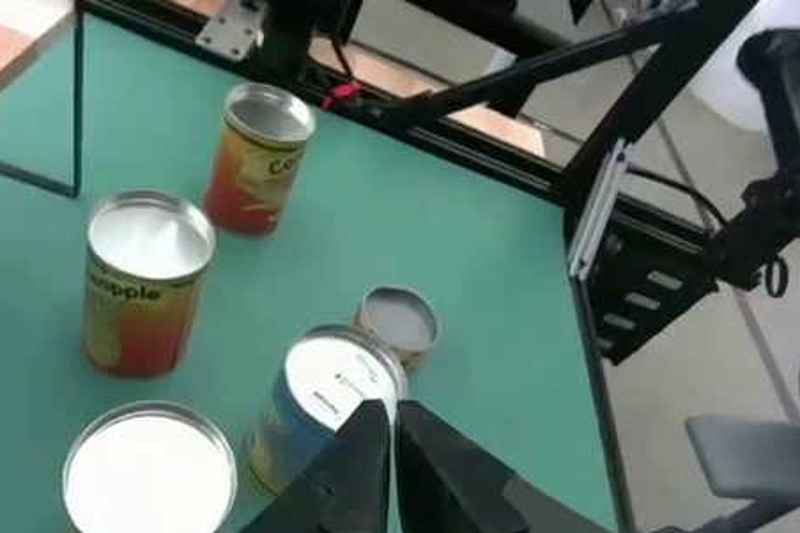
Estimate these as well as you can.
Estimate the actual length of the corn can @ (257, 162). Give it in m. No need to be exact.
0.11 meters
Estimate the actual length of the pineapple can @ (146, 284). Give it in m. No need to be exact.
0.11 meters
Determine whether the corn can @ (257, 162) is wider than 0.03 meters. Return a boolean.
True
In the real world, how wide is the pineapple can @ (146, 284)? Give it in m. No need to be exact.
0.06 meters
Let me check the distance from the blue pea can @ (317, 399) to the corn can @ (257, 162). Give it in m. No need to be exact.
0.21 meters
